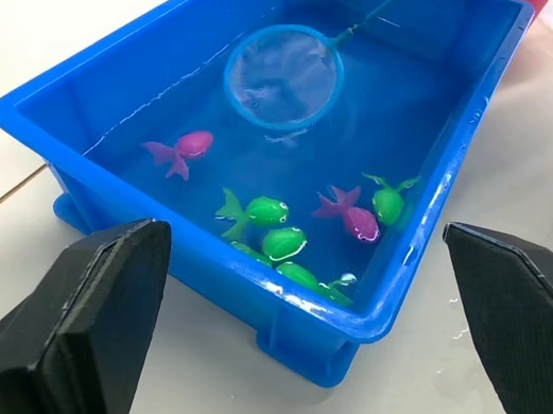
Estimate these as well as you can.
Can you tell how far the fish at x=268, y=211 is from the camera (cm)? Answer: 22.1 centimetres
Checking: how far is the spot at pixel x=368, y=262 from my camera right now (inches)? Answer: 8.5 inches
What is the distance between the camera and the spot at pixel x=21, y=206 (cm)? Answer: 23.5 centimetres
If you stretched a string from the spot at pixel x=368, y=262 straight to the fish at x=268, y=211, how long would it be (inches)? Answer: 2.3 inches
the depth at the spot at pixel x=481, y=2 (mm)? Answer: 288 millimetres
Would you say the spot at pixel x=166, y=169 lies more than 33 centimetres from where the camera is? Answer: Nope
